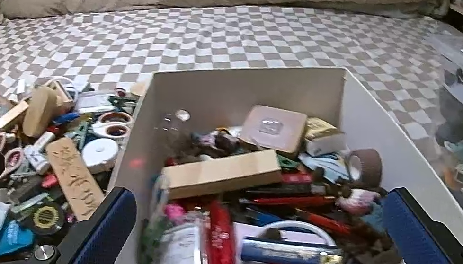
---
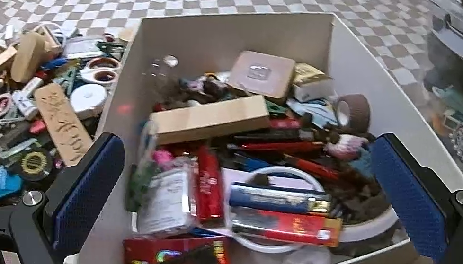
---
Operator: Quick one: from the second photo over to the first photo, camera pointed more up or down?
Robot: up
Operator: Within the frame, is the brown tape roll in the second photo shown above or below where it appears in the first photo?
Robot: above
